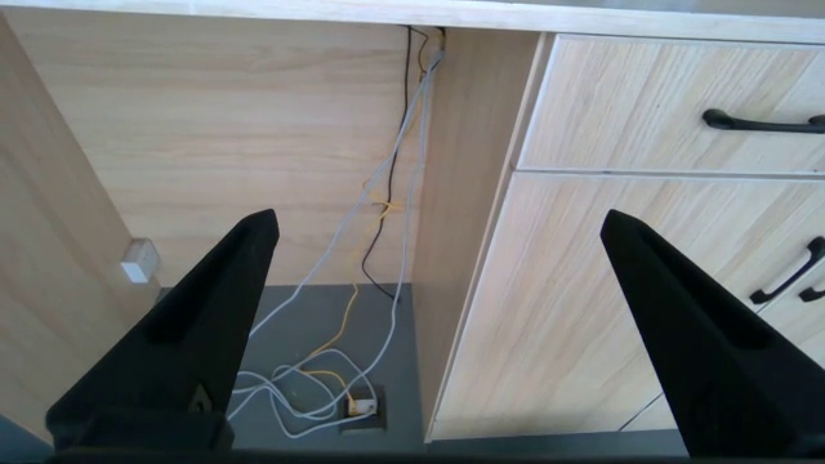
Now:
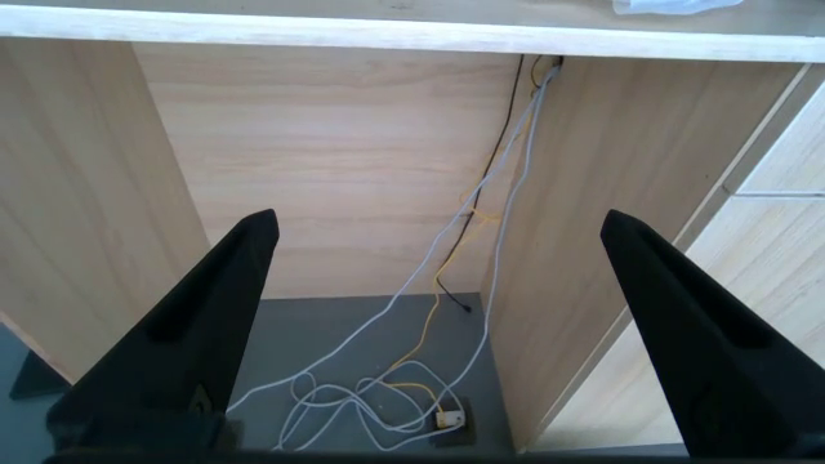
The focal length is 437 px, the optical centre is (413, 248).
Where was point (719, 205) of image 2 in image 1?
[508, 181]
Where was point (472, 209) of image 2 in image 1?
[387, 197]
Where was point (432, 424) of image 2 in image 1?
[343, 412]
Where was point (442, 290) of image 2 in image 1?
[368, 280]
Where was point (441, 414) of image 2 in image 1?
[352, 401]
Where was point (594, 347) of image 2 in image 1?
[456, 332]
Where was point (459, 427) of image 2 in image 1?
[370, 415]
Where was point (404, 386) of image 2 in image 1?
[318, 373]
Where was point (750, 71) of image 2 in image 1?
[521, 44]
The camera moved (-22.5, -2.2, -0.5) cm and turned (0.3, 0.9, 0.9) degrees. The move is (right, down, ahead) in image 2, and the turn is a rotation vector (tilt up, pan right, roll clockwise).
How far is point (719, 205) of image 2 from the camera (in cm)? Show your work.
Match in image 1: (508, 181)
Lens distortion: small
With the camera's turn undone = (508, 181) rotated by (-0.3, -0.9, -0.9) degrees = (500, 182)
Disparity in x = 500 - 719 = -219 px
Pixels from centre = 500 - 413 = 87 px
Depth = (focal length * move right - pixels from centre * move ahead) / disparity = (437 * (-22.5) - 87 * (-0.5)) / (-219) = (-9832.5 - (-43.5)) / (-219) = -9789 / (-219) = 44.7 cm
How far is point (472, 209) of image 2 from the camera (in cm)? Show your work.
Match in image 1: (387, 197)
Lens distortion: small
With the camera's turn undone = (387, 197) rotated by (-0.3, -0.9, -0.9) degrees = (379, 200)
Disparity in x = 379 - 472 = -93 px
Pixels from centre = 379 - 413 = -34 px
Depth = (focal length * move right - pixels from centre * move ahead) / disparity = (437 * (-22.5) - (-34) * (-0.5)) / (-93) = (-9832.5 - 17) / (-93) = -9849.5 / (-93) = 105.9 cm
